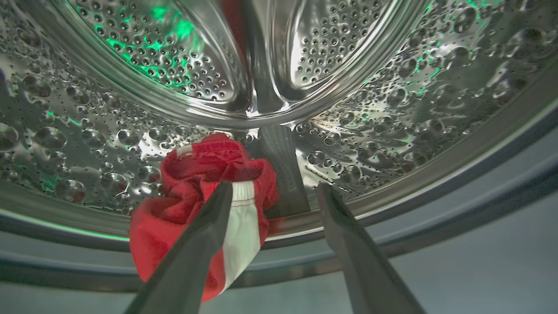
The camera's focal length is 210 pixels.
Is the point at x=55, y=25 less than 100 mm away from where the picture was taken? Format: JSON
Answer:
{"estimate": false}
Estimate the camera's range to the point at x=65, y=25. Use millimetres. Format: JSON
Answer:
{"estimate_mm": 216}
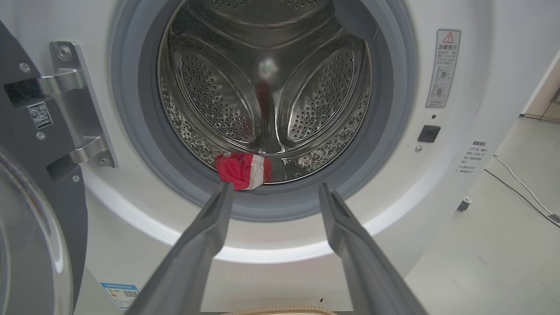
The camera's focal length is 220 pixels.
Is the clothes at x=243, y=170 less than 150 mm away from where the picture was taken? Format: JSON
Answer:
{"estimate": false}
Estimate the camera's range to the point at x=326, y=251. Use millimetres. Format: JSON
Answer:
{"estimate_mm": 337}
